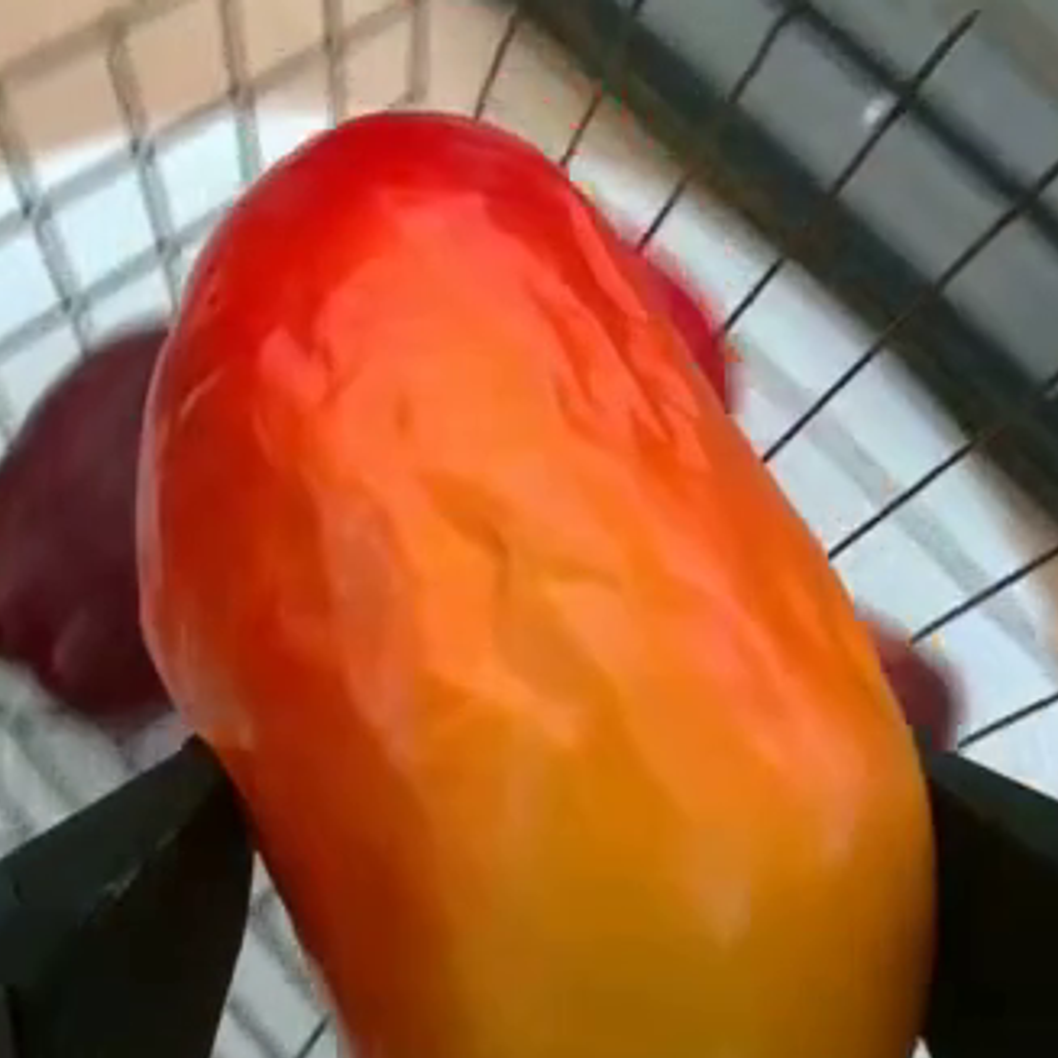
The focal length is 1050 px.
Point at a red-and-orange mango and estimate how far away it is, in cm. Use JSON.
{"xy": [519, 648], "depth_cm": 7.2}
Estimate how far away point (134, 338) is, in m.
0.201
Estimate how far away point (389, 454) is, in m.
0.077
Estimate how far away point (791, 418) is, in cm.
28.4
